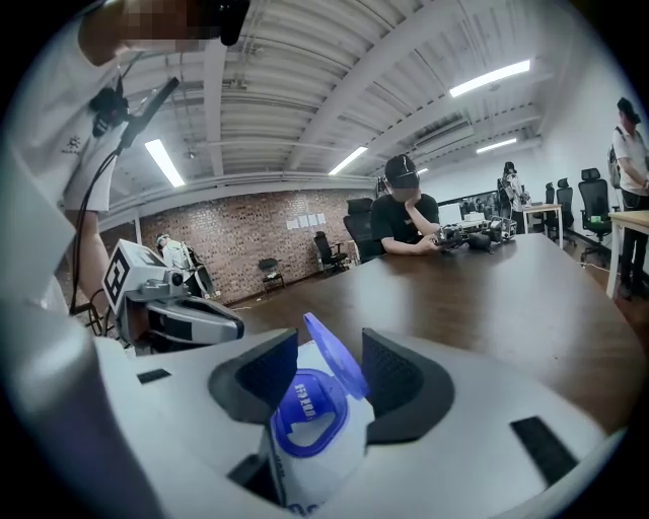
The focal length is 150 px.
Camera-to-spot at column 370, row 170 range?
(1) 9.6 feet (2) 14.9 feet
(2) 14.9 feet
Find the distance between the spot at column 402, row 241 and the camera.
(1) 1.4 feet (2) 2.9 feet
(2) 2.9 feet
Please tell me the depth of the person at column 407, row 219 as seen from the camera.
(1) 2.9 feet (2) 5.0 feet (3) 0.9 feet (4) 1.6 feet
(1) 2.9 feet
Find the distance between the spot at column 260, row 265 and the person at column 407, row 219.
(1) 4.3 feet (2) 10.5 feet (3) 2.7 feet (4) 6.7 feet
(2) 10.5 feet
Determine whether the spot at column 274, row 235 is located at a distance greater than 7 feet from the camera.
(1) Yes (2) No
(1) Yes
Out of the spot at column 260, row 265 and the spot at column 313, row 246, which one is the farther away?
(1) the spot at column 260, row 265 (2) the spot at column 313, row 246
(2) the spot at column 313, row 246
